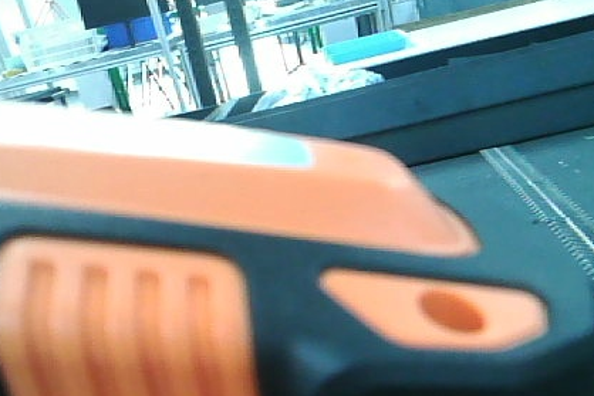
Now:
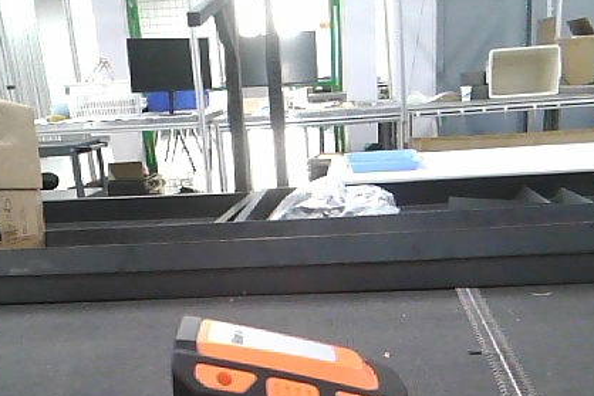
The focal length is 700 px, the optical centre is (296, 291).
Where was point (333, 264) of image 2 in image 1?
hidden
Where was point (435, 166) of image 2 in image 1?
[425, 42]
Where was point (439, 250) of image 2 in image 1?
[452, 102]
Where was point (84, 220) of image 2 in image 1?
hidden
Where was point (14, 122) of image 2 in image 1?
out of view
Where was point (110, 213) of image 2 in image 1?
hidden
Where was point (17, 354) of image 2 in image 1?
out of view
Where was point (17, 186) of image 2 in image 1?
out of view
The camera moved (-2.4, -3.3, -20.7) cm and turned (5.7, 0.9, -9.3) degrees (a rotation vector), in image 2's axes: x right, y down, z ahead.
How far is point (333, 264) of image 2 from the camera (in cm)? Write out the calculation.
In image 1: hidden, so can't triangulate
Estimated depth ≈ 88.9 cm
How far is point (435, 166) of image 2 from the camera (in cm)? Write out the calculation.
In image 1: (425, 42)
Lens distortion: small
Without the rotation = (425, 42) rotated by (-5.7, -0.9, 9.3) degrees = (442, 141)
Disparity in y = 141 - 166 = -25 px
Pixels from centre = 141 - 291 = -150 px
Depth = (focal length × move down - pixels from centre × move ahead) / disparity = (700 × (-3.3) - (-150) × (-20.7)) / (-25) = (-2310 - 3105) / (-25) = -5415 / (-25) = 216.6 cm
